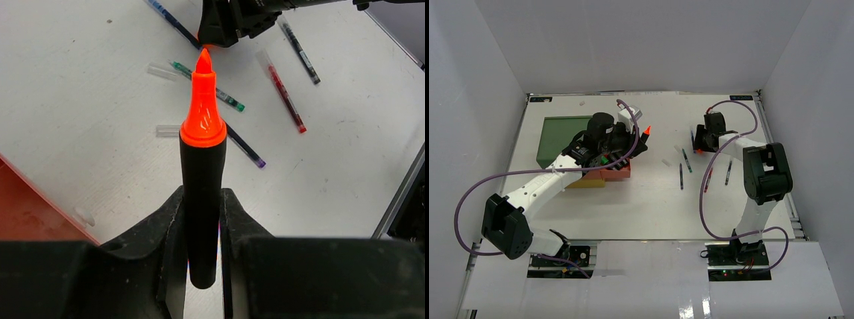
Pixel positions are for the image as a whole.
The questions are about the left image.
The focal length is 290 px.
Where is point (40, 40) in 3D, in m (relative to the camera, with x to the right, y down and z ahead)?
(-0.214, -0.148, 0.363)

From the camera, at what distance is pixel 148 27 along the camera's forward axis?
1.341 ft

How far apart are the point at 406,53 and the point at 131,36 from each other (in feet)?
1.743

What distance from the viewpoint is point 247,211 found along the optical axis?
0.384 m

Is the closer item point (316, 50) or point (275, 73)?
point (275, 73)

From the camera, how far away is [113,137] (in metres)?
0.360

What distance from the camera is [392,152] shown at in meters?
0.479

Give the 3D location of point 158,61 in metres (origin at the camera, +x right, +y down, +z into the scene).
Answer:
(-0.074, -0.134, 0.400)

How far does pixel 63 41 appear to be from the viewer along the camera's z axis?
371 mm

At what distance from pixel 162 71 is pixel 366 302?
0.402m

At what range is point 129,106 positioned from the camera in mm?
374

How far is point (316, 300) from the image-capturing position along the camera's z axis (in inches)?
1.19

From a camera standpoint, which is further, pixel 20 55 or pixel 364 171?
pixel 364 171

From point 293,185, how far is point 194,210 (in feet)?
1.050

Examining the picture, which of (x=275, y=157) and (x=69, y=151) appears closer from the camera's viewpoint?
(x=69, y=151)

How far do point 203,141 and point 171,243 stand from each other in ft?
0.117

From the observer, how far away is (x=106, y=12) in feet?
1.303

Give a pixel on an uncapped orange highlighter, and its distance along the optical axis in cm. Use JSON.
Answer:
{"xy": [201, 181], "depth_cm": 10.9}
